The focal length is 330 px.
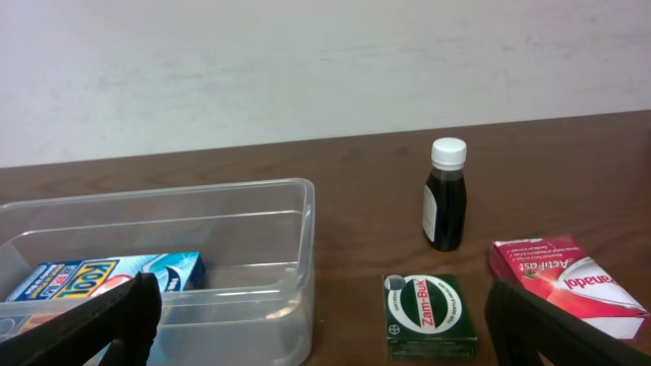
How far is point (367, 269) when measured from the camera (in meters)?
0.331

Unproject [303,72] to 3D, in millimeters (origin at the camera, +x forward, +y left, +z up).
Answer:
(546, 31, 180)

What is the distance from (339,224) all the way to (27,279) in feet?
1.040

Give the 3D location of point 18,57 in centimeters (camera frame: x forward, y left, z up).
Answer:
(54.0, 50.0, 20.5)

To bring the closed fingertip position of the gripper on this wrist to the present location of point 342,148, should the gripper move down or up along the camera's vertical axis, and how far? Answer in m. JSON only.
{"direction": "up", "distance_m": 0.091}

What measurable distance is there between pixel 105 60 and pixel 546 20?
706mm

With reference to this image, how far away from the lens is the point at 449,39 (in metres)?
0.517

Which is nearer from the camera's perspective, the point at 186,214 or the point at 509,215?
the point at 186,214

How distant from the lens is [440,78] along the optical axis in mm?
549

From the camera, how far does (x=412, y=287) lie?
273 millimetres

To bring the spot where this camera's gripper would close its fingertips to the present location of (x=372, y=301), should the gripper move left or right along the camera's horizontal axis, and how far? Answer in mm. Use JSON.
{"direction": "right", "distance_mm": 46}

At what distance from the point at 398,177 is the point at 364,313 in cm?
23.4

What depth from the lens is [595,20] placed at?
1.644ft

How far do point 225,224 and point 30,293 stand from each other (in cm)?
18.4

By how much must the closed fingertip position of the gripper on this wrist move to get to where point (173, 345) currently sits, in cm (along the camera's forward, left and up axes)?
(12.5, 10.0, -7.5)

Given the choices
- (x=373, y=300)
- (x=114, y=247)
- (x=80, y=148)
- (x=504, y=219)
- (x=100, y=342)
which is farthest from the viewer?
(x=80, y=148)

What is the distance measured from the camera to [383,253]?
346 millimetres

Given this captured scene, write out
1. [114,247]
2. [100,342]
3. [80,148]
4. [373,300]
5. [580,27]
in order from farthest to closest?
[80,148]
[580,27]
[114,247]
[373,300]
[100,342]

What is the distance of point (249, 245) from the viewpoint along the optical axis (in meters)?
0.336

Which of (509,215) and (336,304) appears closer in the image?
(336,304)

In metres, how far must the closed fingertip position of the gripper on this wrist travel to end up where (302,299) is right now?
0.117

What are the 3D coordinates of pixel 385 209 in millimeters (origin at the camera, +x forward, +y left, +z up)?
(413, -78, -35)

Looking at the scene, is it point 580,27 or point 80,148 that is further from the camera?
point 80,148

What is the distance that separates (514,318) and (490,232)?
0.305m

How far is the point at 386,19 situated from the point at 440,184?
0.320 m

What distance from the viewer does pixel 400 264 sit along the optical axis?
0.331 metres

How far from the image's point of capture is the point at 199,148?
2.044 feet
